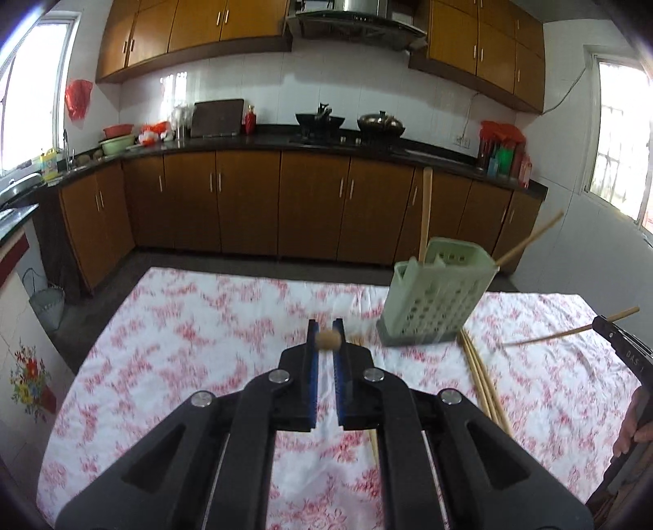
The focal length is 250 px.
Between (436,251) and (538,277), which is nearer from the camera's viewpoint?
(436,251)

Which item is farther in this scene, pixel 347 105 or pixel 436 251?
pixel 347 105

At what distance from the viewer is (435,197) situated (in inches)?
53.62

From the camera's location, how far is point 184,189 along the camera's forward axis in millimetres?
1292

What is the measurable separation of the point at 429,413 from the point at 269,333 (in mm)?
290

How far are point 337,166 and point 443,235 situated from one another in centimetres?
80.7

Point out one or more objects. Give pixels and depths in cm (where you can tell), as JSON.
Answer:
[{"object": "wooden chopstick", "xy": [327, 339]}, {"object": "green perforated utensil holder", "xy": [433, 298], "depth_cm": 27.9}]

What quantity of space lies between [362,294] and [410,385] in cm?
18.1

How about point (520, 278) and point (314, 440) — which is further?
point (520, 278)

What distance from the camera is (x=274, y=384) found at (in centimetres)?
7.0

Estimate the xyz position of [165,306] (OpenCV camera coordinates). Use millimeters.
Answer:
(-250, 63, 334)

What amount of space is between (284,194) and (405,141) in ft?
3.469

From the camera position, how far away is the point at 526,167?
4.189 feet

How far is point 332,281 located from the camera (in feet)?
4.890

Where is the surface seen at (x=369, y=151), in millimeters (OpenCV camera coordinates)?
(242, -617, 1241)

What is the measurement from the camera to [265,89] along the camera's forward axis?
1455mm

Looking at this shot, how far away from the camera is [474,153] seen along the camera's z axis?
1691 millimetres

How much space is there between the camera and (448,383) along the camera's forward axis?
27.5 cm
